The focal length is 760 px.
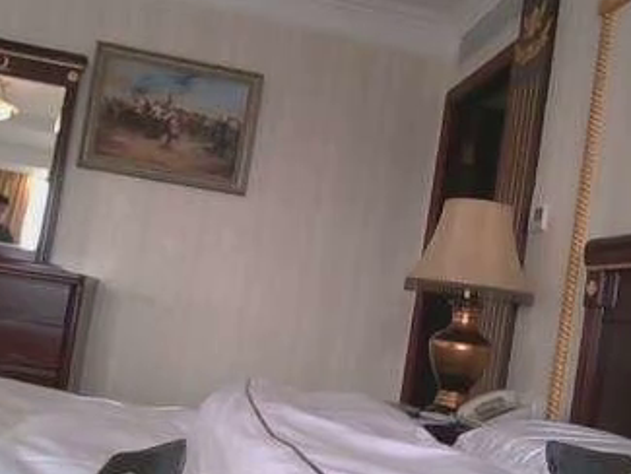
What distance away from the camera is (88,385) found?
11.624ft

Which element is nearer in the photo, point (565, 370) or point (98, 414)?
point (98, 414)

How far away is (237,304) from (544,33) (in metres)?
1.843

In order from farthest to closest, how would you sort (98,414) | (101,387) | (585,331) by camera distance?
(101,387) → (585,331) → (98,414)

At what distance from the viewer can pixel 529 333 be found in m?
2.552

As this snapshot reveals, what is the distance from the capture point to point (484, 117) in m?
3.518

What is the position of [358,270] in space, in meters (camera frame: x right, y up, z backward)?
(0.213, -0.174, -3.807)

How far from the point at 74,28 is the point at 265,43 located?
2.954 ft

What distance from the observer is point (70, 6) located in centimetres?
366.6

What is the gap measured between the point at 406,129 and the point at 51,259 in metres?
1.850

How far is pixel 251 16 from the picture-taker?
12.525ft

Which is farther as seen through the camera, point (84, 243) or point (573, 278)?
point (84, 243)

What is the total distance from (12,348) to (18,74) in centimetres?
130.3

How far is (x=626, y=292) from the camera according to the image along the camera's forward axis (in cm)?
195.3

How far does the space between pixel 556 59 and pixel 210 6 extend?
1787 millimetres

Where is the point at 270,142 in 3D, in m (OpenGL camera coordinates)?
(-0.219, 0.459, -3.787)

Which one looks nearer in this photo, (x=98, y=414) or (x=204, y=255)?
(x=98, y=414)

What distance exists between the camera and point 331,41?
388.1cm

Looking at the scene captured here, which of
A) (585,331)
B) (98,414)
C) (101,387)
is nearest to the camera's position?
(98,414)

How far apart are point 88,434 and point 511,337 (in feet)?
6.174

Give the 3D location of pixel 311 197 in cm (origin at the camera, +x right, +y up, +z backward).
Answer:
(-1.9, 19.3, -380.0)

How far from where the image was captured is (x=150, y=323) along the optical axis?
3.613 m

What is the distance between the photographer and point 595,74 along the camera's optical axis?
2421 millimetres
